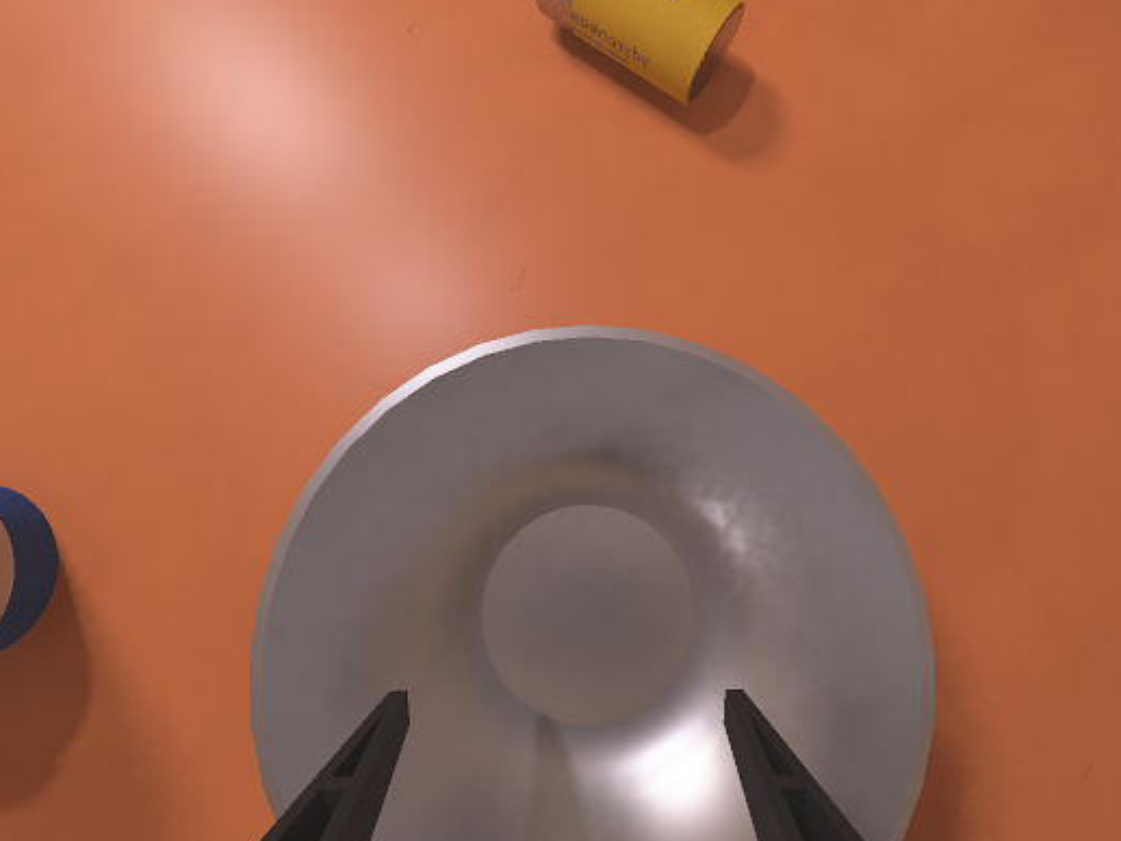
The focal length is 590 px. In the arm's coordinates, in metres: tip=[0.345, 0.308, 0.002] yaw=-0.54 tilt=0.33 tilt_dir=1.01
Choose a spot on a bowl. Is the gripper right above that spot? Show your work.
Bowl: pixel (590, 664)
Going straight down, the gripper lands at: (570, 616)
Gap right in the picture ≈ 0.007 m
Gap up in the picture ≈ -0.015 m
Picture right, in the arm's axes = (cos(yaw), sin(yaw)) = (cos(-0.54), sin(-0.54)) = (0.858, -0.514)
Picture up, in the arm's axes = (-sin(yaw), cos(yaw)) = (0.514, 0.858)
Move = gap right * picture right + gap up * picture up = 0.007 * (0.858, -0.514) + (-0.015) * (0.514, 0.858) = (-0.002, -0.016) m
New position = tip + move = (0.345, 0.308) + (-0.002, -0.016) = (0.343, 0.292) m
Length of the move = sqrt((-0.002)^2 + (-0.016)^2) = 0.016 m
Lined up (within 0.02 m)? 0.016 < 0.02, so yes
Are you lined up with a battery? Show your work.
Battery: pixel (636, 3)
Going straight down, the gripper lands at: (570, 616)
Gap right in the picture ≈ 0.022 m
Gap up in the picture ≈ 0.188 m
Picture right, in the arm's axes = (cos(yaw), sin(yaw)) = (cos(-0.54), sin(-0.54)) = (0.858, -0.514)
Picture up, in the arm's axes = (-sin(yaw), cos(yaw)) = (0.514, 0.858)
Move = gap right * picture right + gap up * picture up = 0.022 * (0.858, -0.514) + 0.188 * (0.514, 0.858) = (0.116, 0.150) m
New position = tip + move = (0.345, 0.308) + (0.116, 0.150) = (0.461, 0.458) m
Length of the move = sqrt(0.116^2 + 0.150^2) = 0.190 m
Lined up (within 0.02 m)? 0.190 >= 0.02, so no
